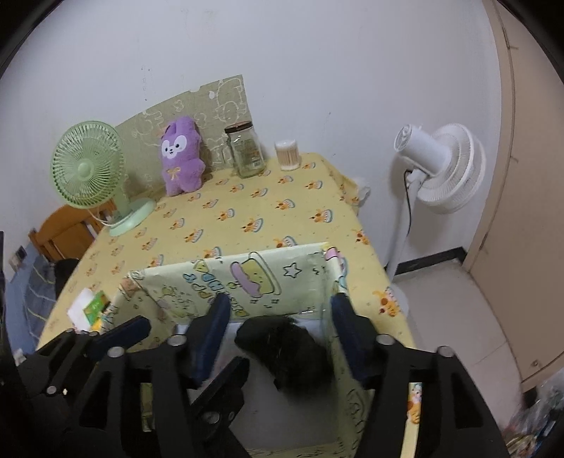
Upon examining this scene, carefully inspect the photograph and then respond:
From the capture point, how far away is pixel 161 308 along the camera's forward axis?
0.20 m

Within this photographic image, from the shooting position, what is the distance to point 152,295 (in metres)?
0.19

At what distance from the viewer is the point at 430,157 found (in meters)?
0.44

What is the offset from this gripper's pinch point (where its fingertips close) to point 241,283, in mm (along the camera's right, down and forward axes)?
(-33, -3, 45)

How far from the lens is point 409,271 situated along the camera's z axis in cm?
105.4

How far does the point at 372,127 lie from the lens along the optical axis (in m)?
0.57

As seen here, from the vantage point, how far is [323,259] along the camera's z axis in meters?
0.16

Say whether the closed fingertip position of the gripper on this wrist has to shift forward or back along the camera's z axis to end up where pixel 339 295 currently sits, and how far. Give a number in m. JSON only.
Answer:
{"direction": "back", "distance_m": 0.021}

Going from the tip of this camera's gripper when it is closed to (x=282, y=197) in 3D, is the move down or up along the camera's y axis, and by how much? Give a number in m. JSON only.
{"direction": "up", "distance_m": 0.126}

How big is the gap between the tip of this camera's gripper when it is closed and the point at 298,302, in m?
0.06

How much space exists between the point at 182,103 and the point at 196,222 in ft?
1.28

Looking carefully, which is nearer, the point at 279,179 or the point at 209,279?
the point at 209,279

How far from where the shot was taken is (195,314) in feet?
0.66

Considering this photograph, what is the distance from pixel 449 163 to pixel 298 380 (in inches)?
24.09

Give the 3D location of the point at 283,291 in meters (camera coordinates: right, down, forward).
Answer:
(0.003, 0.041, 0.180)

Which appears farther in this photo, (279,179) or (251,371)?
(279,179)

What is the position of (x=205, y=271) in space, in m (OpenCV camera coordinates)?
(-0.061, 0.023, 0.168)

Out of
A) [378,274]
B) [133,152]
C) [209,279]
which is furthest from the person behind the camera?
[133,152]

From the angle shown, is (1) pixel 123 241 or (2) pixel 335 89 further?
(2) pixel 335 89

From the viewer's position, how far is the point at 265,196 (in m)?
0.44

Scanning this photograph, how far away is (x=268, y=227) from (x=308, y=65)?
0.48 metres

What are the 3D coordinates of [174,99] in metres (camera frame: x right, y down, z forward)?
(-0.311, -0.419, 0.479)

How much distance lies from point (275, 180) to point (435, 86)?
2.167 ft

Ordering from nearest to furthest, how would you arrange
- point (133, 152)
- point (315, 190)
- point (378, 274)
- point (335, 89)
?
point (378, 274)
point (315, 190)
point (335, 89)
point (133, 152)

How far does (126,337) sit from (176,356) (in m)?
0.08

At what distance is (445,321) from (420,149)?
2.770 ft

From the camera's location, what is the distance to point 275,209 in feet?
1.28
